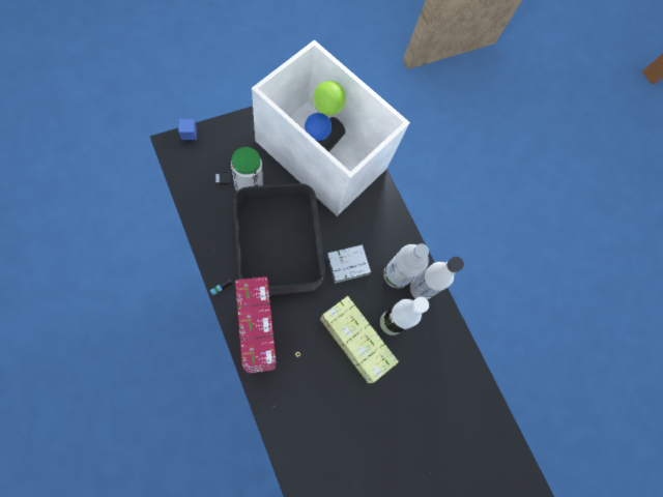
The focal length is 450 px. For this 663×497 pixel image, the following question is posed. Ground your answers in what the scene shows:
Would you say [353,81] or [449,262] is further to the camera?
[353,81]

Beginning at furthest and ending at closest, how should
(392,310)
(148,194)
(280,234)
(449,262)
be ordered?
(148,194) → (280,234) → (392,310) → (449,262)

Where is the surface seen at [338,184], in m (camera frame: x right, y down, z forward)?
(0.015, -0.145, 1.035)

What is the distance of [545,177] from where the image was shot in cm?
236.5

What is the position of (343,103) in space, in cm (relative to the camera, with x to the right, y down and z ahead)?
(2.8, -34.4, 107.4)

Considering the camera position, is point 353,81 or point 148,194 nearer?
point 353,81

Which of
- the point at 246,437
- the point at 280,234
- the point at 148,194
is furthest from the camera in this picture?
the point at 148,194

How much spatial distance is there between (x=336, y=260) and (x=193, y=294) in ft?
3.478

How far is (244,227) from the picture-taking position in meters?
1.130

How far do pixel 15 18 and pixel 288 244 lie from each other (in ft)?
7.171

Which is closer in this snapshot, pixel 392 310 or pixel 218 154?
pixel 392 310

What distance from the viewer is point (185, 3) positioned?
242.5cm

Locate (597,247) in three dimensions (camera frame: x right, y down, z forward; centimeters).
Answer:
(132.9, -0.3, 227.4)

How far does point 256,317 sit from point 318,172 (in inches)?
15.36

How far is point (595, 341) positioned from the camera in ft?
6.954

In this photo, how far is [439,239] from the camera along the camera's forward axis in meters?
2.182

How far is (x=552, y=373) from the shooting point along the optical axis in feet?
6.717

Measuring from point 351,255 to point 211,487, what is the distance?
47.60 inches

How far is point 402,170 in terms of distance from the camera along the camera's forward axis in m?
2.274

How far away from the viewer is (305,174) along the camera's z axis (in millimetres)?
1130

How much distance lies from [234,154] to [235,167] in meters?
0.032

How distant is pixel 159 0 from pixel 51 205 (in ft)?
4.067

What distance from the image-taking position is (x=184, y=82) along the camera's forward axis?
2.277 meters
